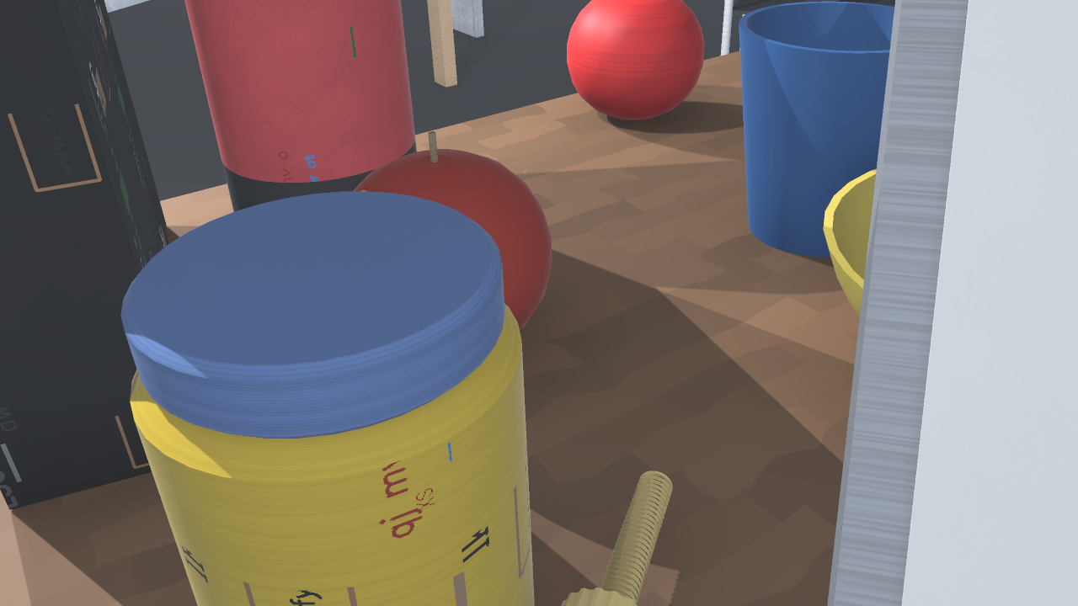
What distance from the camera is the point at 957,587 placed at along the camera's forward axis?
123mm

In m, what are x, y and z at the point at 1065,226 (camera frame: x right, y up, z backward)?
(0.073, 0.011, -0.122)

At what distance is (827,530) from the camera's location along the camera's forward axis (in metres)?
0.252

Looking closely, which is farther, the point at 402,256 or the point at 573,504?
the point at 573,504

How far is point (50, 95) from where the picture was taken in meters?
0.219

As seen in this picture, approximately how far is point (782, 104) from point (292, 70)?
19.5 cm

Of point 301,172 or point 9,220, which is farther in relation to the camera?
point 301,172

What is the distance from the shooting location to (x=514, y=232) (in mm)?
295

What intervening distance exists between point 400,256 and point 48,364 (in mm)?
141

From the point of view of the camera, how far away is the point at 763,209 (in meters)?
0.391

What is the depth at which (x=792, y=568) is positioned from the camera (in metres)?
0.240

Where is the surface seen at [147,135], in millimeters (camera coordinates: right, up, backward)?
(-1068, 456, -2421)

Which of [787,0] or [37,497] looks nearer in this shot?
[37,497]

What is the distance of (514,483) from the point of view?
18.0cm

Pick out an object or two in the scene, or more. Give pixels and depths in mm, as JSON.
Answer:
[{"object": "bolt", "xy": [631, 546], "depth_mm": 227}]

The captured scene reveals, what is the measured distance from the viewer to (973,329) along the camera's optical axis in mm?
125

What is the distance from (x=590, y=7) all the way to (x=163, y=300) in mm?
403

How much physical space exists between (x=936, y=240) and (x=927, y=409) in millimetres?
24
